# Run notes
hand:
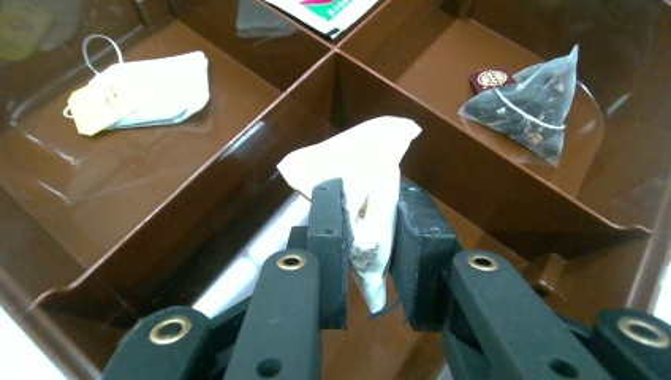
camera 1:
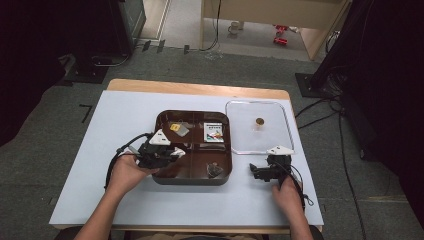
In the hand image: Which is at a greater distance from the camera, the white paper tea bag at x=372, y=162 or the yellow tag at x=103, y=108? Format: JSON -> {"answer": "yellow tag"}
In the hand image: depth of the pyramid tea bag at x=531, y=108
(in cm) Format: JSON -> {"answer_cm": 16.7}
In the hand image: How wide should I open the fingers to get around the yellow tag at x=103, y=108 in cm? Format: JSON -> {"answer_cm": 2.2}
